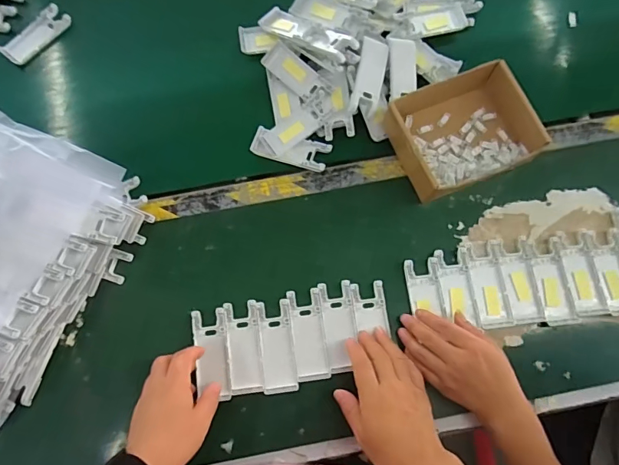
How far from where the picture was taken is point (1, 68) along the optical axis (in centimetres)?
64.0

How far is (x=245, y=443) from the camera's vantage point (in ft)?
1.605

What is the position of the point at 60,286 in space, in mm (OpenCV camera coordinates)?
(-277, 60, 476)

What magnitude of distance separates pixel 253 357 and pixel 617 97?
1.114m

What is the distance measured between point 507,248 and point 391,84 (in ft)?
0.882

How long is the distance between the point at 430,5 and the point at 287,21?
215mm

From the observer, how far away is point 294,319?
0.524 m

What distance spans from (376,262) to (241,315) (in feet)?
0.588

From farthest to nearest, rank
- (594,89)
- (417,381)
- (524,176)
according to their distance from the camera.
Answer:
(594,89) > (524,176) > (417,381)

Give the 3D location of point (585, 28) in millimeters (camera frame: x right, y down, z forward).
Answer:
(705, -521, 1144)

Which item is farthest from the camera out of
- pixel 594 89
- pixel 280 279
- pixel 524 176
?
pixel 594 89

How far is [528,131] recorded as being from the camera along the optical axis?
0.569 metres

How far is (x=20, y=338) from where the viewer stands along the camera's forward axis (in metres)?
0.444

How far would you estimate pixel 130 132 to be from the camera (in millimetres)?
689

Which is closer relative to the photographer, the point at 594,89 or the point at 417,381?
the point at 417,381

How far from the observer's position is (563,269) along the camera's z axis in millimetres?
550

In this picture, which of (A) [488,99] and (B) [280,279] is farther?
(A) [488,99]

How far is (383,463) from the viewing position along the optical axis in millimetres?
410

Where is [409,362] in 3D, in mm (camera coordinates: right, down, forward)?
(110, 143, 475)

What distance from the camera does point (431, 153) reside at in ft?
1.937

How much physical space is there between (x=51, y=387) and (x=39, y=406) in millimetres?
24

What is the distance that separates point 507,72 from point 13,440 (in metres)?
0.753

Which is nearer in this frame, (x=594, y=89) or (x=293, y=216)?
(x=293, y=216)
